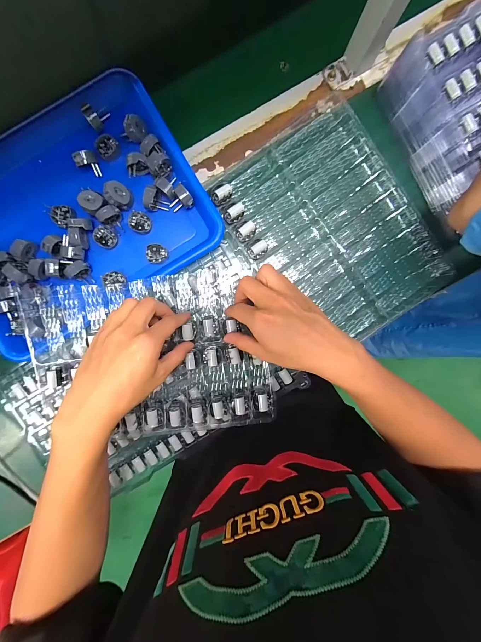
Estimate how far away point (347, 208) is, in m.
0.33
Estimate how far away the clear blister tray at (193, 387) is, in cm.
32.7
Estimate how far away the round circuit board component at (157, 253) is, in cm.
33.7
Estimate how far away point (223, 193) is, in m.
0.32
